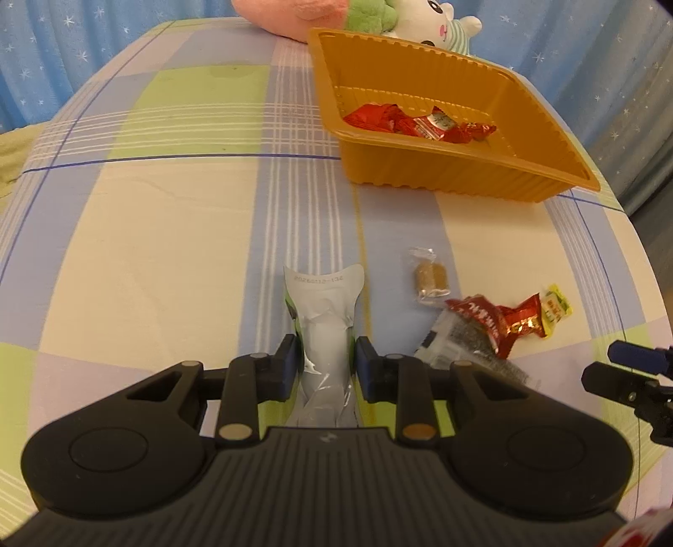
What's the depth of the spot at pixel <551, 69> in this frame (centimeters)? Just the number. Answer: 57.1
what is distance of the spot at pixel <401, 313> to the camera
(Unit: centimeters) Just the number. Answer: 19.7
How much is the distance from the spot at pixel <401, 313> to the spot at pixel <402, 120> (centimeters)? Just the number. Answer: 17.9
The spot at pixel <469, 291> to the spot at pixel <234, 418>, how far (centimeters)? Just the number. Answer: 19.4
